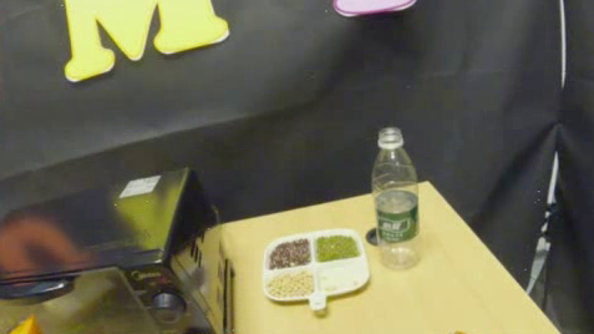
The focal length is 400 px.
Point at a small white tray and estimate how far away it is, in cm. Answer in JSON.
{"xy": [338, 274], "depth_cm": 55.6}
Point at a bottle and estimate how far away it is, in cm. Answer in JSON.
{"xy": [392, 165], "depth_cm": 49.5}
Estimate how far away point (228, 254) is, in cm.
65.9
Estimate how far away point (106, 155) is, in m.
0.726
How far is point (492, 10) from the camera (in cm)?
68.7
